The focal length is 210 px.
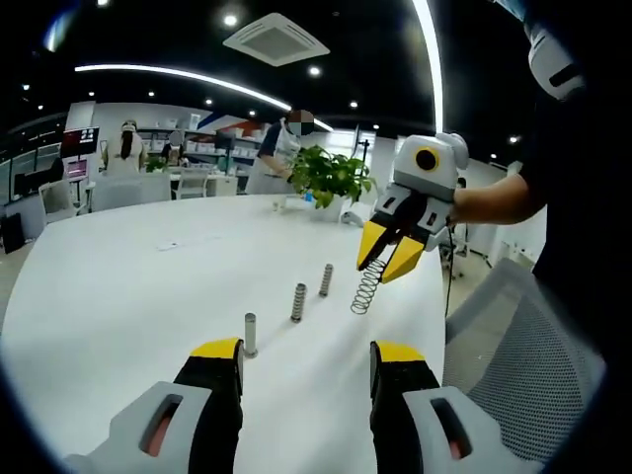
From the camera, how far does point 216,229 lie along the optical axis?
0.599 m

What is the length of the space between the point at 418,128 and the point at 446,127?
0.731 meters

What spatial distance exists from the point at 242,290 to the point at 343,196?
0.684 m

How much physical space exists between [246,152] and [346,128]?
106.66 inches

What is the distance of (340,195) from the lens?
0.882 meters

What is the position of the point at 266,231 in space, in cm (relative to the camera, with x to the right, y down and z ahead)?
(-13.9, -4.1, 64.8)

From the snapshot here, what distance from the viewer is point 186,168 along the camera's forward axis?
244.7 cm

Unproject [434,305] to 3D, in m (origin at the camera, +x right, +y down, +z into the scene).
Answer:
(0.254, 0.125, 0.360)

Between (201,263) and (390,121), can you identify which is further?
(390,121)

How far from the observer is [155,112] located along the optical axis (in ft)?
10.157

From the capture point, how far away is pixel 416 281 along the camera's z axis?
1.495 ft

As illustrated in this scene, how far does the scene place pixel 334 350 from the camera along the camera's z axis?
0.236m

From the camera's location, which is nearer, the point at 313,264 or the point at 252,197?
the point at 313,264

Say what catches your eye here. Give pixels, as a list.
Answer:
- spring (365, 286)

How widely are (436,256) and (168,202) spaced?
1251 millimetres

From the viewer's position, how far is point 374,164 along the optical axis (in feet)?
15.804

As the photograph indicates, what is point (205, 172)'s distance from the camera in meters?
2.651

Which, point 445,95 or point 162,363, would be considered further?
point 445,95
